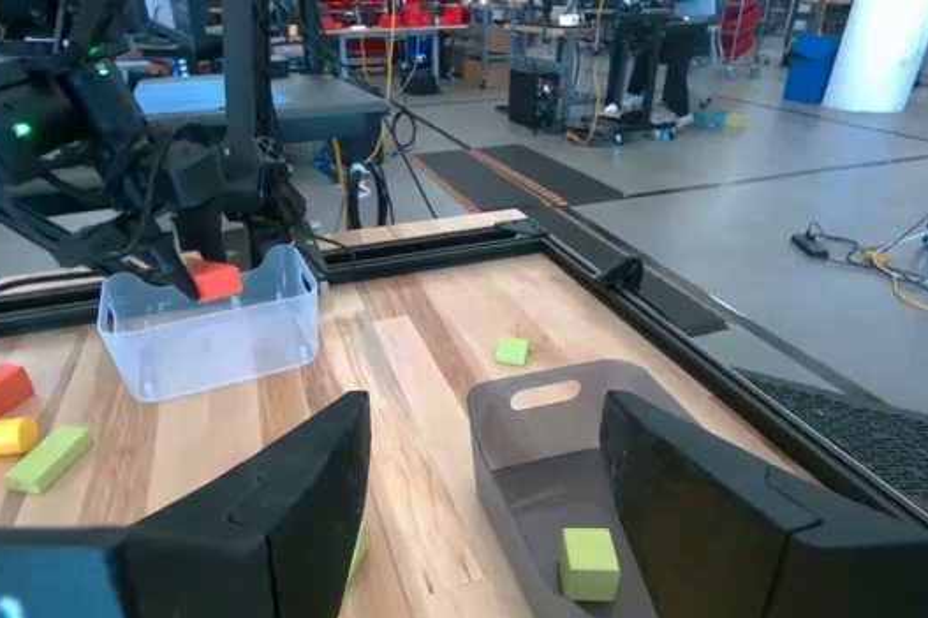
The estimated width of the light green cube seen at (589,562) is 34 millimeters.
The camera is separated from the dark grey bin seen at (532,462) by 452 millimeters.
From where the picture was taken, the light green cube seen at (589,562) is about 337 millimeters away.
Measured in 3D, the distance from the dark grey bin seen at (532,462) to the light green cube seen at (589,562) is 120 millimeters.
